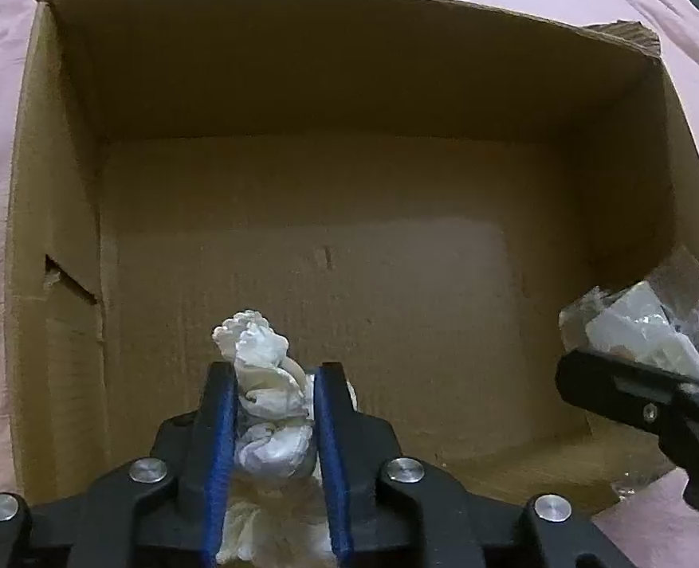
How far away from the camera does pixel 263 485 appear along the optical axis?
0.101m

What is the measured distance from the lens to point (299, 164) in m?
0.239

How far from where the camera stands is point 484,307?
25.2 centimetres

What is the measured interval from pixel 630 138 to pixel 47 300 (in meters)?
0.283

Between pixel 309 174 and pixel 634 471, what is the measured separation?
0.200 metres

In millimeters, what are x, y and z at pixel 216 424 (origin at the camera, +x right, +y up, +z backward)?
(-24, -26, -86)

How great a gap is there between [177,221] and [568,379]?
177mm

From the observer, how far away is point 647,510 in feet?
0.694

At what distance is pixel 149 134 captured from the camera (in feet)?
0.699

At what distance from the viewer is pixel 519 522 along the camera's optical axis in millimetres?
71

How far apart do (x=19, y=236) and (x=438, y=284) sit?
0.631 feet

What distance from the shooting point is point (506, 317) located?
0.255 m

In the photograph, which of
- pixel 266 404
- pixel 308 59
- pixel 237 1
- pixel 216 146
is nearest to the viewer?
pixel 266 404

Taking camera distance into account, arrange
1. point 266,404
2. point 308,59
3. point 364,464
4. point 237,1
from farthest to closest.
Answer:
point 308,59 → point 237,1 → point 266,404 → point 364,464

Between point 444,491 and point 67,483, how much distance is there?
0.365ft

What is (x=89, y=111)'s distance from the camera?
0.178 m

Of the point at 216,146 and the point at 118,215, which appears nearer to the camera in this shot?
the point at 118,215

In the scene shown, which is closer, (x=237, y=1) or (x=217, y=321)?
(x=237, y=1)

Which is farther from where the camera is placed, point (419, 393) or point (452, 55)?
point (419, 393)

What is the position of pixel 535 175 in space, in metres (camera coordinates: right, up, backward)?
(0.116, 0.064, -0.284)

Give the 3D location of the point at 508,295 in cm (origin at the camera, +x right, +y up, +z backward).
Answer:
(8.7, -0.7, -25.8)

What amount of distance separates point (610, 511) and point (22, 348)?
0.267 m

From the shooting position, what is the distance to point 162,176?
21.8 cm
